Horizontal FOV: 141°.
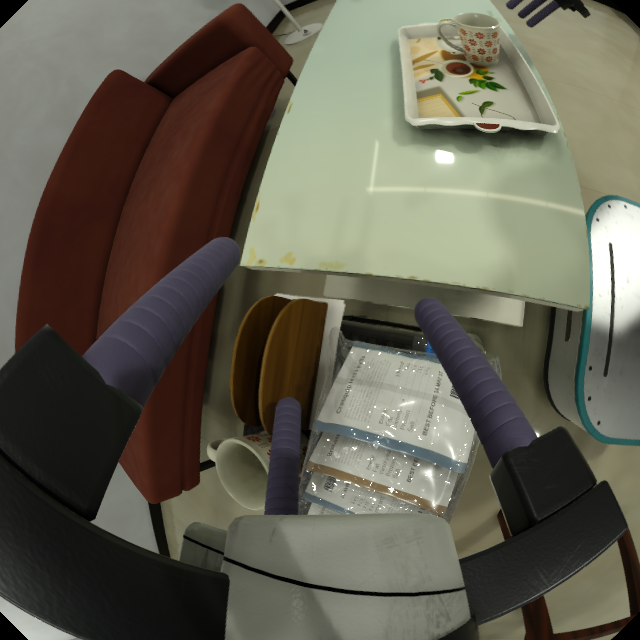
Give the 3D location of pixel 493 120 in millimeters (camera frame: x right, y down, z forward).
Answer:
(225, -259, 214)

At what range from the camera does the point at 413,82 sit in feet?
0.961

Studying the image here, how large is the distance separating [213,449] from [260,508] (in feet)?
0.281

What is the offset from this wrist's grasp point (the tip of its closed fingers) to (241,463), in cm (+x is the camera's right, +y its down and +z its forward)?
(-8.7, 16.0, 11.7)

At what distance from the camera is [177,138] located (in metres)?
0.634

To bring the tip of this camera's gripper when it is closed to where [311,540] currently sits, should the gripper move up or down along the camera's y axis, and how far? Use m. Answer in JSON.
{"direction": "down", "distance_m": 0.028}

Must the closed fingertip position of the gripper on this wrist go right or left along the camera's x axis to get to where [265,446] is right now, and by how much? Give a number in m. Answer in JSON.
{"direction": "left", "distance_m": 0.049}

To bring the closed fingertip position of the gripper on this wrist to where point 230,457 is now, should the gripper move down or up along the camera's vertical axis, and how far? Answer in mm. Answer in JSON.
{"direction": "down", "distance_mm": 146}

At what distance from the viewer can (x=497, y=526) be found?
1.570ft

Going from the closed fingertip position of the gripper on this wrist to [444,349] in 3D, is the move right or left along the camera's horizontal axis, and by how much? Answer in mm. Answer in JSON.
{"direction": "right", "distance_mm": 53}

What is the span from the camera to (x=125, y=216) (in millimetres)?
764

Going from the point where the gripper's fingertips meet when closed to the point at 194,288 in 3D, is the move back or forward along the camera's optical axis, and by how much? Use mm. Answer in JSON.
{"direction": "back", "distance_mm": 72}

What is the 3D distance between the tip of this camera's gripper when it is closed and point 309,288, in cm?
71.7

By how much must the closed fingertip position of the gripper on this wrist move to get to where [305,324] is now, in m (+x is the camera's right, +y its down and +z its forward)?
(-0.011, 0.000, 0.114)

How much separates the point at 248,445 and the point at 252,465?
0.265 ft

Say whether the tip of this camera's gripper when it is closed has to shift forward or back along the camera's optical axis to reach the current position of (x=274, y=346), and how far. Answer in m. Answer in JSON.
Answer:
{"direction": "forward", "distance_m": 0.074}

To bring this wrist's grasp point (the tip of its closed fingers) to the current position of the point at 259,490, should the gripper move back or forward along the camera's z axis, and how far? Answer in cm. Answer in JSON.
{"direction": "forward", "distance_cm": 9.9}

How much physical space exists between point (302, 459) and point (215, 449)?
10.7 cm

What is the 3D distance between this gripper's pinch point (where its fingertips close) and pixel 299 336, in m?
0.109

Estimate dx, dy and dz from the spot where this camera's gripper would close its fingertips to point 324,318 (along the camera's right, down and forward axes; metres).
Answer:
(0.008, -0.006, 0.143)
